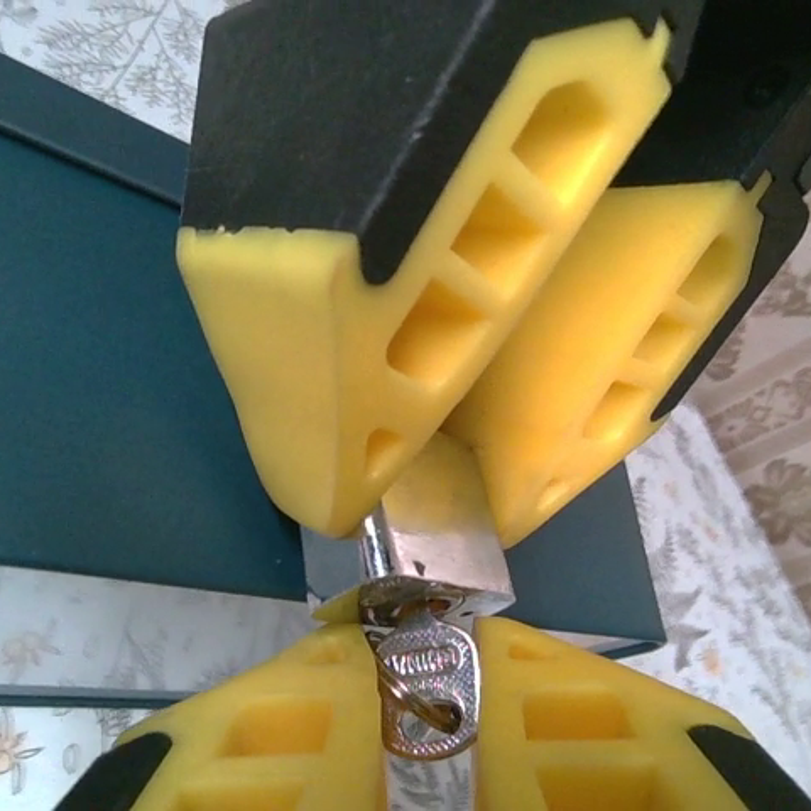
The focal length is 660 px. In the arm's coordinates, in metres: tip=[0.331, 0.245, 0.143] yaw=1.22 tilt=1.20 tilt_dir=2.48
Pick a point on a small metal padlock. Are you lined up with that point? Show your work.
Small metal padlock: at (440, 516)
Going straight down, the gripper lands at: (427, 656)
Gap right in the picture ≈ -0.008 m
Gap up in the picture ≈ 0.013 m
Picture right, in the arm's axes = (cos(yaw), sin(yaw)) = (cos(1.22), sin(1.22)) = (0.344, 0.939)
Picture up, in the arm's axes = (-sin(yaw), cos(yaw)) = (-0.939, 0.344)
Move = gap right × picture right + gap up × picture up = -0.008 × (0.344, 0.939) + 0.013 × (-0.939, 0.344) = (-0.015, -0.003) m
Target = tip + move = (0.331, 0.245) + (-0.015, -0.003) = (0.316, 0.242) m
Distance to move = √((-0.015)² + (-0.003)²) = 0.015 m
Lined up (within 0.02 m)? 0.015 < 0.02, so yes
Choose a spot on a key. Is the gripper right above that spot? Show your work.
Key: at (418, 696)
Going straight down, the gripper lands at: (427, 656)
Gap right in the picture ≈ -0.009 m
Gap up in the picture ≈ -0.008 m
Picture right, in the arm's axes = (cos(yaw), sin(yaw)) = (cos(1.22), sin(1.22)) = (0.344, 0.939)
Picture up, in the arm's axes = (-sin(yaw), cos(yaw)) = (-0.939, 0.344)
Move = gap right × picture right + gap up × picture up = -0.009 × (0.344, 0.939) + (-0.008) × (-0.939, 0.344) = (0.004, -0.011) m
Target = tip + move = (0.331, 0.245) + (0.004, -0.011) = (0.335, 0.234) m
Distance to move = √(0.004² + (-0.011)²) = 0.012 m
Lined up (within 0.02 m)? 0.012 < 0.02, so yes
